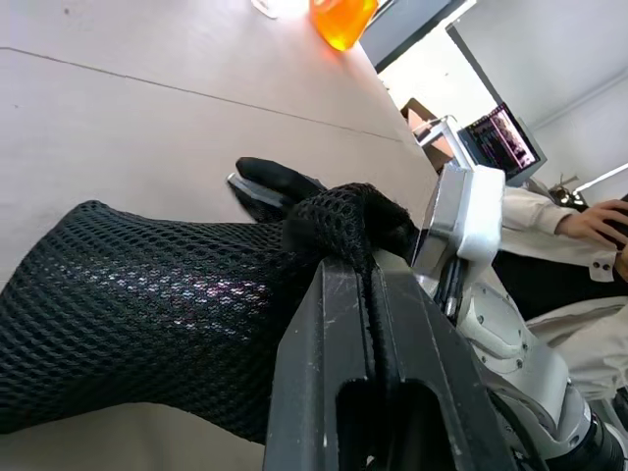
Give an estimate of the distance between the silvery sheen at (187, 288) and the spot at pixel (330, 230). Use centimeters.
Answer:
4.5 centimeters
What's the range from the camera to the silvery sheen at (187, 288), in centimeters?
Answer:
10.7 centimeters
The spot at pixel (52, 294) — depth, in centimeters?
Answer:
11.6 centimeters
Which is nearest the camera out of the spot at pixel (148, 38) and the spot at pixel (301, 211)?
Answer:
the spot at pixel (301, 211)
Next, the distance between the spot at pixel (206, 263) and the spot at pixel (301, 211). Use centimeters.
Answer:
3.1 centimeters
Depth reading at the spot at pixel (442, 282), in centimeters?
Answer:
13.3 centimeters
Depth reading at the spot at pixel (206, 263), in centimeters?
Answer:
10.9 centimeters
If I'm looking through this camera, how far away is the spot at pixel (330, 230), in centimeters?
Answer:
9.2 centimeters
